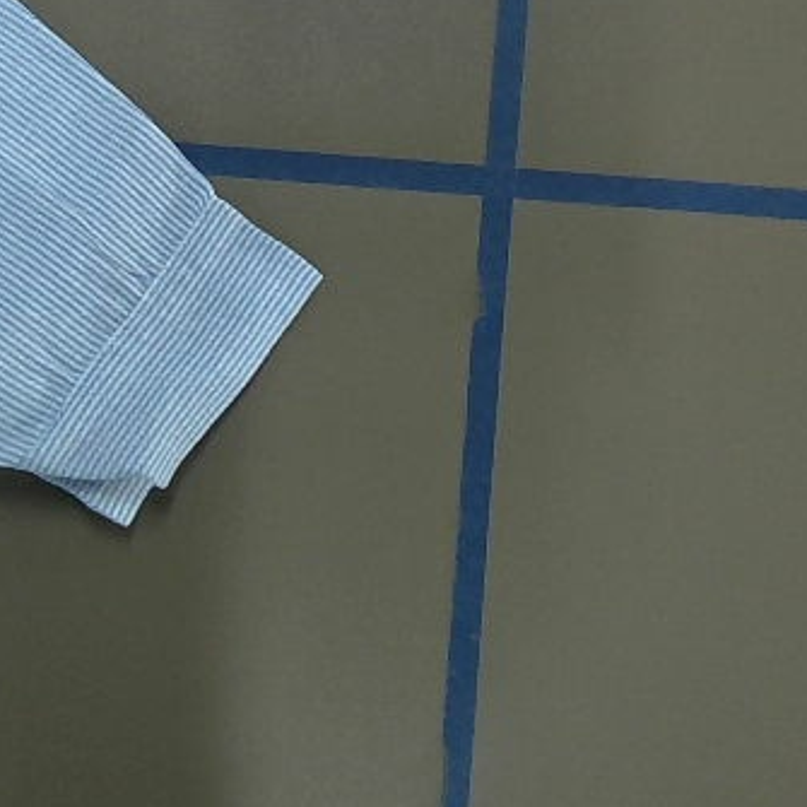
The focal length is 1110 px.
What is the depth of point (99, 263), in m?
0.35
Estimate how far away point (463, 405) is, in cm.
36.0
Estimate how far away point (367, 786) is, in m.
0.35
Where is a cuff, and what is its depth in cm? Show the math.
Pixel: (193, 340)
Edge pixels: (80, 497), (269, 236)
Size in the image = √((269 - 80)² + (497 - 236)²) = 322 px
True size ≈ 10.3 cm
Distance = focal length × true size / size in the image = 1110 × 10.3 / 322 = 35.5 cm
